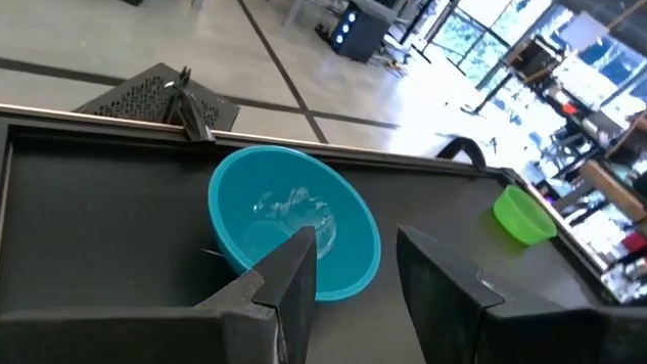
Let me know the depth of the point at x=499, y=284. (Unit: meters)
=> ~0.066 meters.
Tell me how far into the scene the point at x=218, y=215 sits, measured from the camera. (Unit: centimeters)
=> ~23.3 centimeters.
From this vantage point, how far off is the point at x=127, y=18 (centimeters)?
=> ~165.4 centimeters.
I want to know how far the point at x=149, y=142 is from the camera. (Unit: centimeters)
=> ~32.9 centimeters.
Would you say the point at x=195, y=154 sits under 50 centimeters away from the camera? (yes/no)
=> Yes.
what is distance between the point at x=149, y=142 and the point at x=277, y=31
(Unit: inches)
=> ~86.6 inches.
